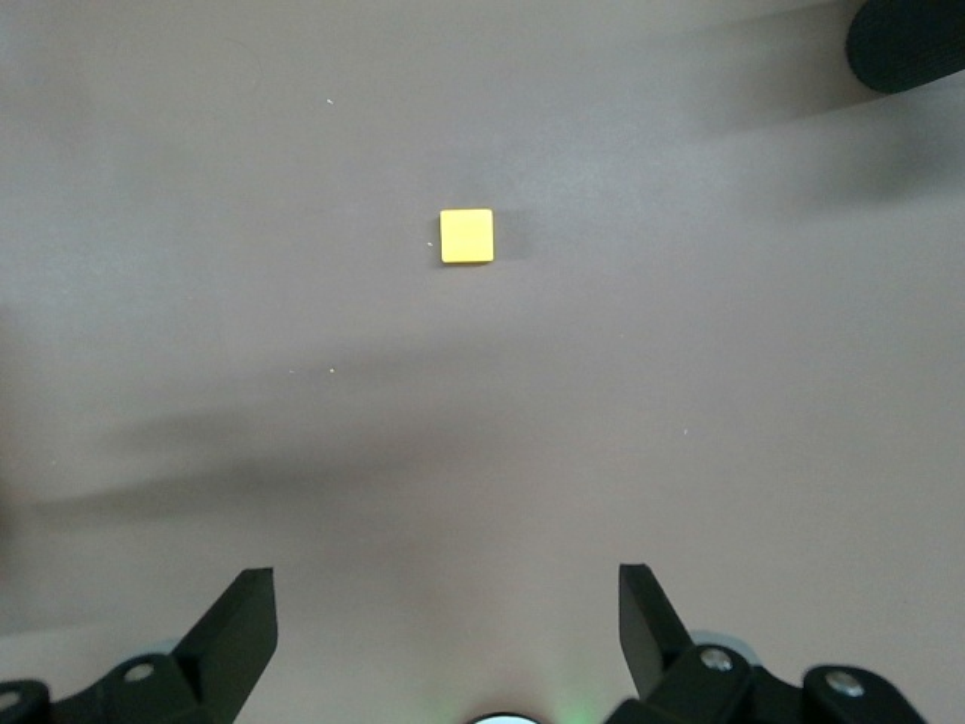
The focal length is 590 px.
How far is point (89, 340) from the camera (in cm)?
62.8
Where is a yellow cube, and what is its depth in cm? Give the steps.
Pixel: (468, 227)
Edges: (441, 237), (493, 235)
Size in the image = √((493 − 441)² + (237 − 235)²) = 52 px
Real size ≈ 5.1 cm
Distance from the camera = focal length × real size / size in the image = 590 × 5.1 / 52 = 57.9 cm
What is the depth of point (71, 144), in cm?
59.2
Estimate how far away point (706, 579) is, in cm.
66.4
